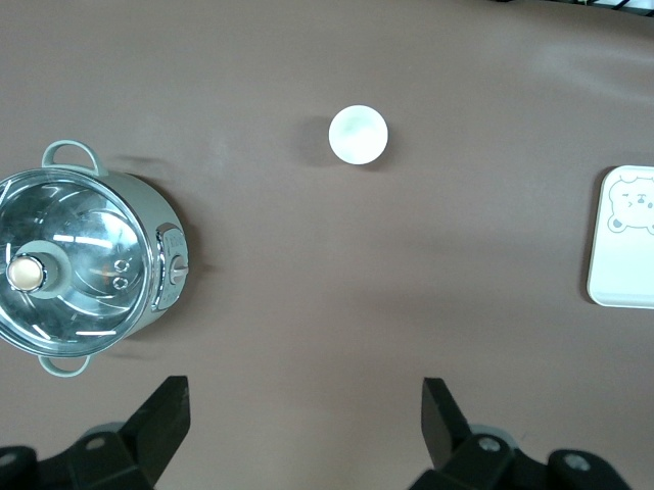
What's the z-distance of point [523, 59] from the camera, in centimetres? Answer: Around 58.9 cm.
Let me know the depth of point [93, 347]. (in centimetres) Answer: Close to 51.4 cm.
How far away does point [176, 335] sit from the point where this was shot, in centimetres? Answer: It's 64.2 cm away.
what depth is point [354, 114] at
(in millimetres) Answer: Roughly 531 mm.
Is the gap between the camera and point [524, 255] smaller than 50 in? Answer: yes
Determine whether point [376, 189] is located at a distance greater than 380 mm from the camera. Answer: yes
